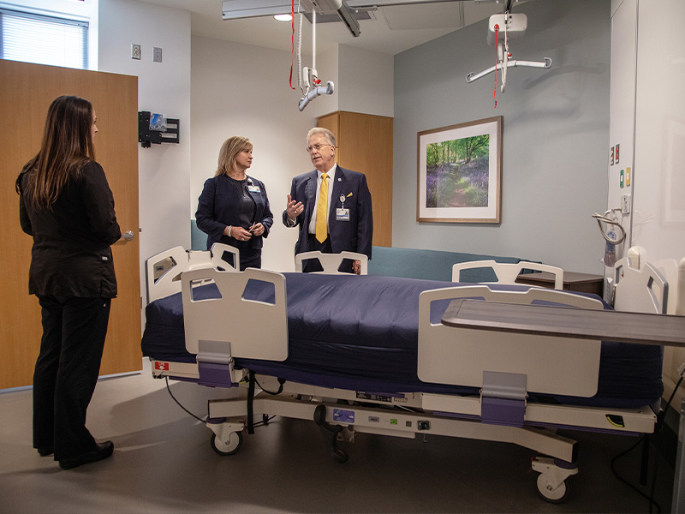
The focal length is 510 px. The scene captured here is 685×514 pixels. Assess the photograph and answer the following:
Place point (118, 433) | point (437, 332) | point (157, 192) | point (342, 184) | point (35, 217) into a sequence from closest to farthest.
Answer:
point (437, 332)
point (35, 217)
point (118, 433)
point (342, 184)
point (157, 192)

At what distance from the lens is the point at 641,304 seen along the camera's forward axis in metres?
2.26

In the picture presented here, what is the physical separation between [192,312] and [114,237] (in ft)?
1.78

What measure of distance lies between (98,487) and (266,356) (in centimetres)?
91

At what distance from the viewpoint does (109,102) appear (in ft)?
12.0

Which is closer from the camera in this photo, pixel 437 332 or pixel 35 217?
pixel 437 332

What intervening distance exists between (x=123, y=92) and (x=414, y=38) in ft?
10.0

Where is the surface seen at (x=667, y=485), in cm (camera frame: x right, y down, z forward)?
(138, 97, 217)

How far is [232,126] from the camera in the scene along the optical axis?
18.1 feet

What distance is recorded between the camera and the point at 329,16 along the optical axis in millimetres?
3580

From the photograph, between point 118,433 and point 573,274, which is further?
point 573,274

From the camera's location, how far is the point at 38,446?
96.4 inches

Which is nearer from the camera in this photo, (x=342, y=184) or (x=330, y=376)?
(x=330, y=376)

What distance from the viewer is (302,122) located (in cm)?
595

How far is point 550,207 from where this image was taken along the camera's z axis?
14.1ft

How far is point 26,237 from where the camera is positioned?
3412 millimetres

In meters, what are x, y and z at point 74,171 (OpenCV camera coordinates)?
(-1.15, -0.37, 2.20)

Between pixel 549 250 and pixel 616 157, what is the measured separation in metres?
1.20

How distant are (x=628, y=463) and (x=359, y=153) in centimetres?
412

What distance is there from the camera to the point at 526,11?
4.42 meters

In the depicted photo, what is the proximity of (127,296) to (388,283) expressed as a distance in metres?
2.10

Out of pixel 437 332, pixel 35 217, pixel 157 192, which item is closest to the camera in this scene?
pixel 437 332

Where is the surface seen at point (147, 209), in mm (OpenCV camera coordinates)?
(-1723, -420, 4531)
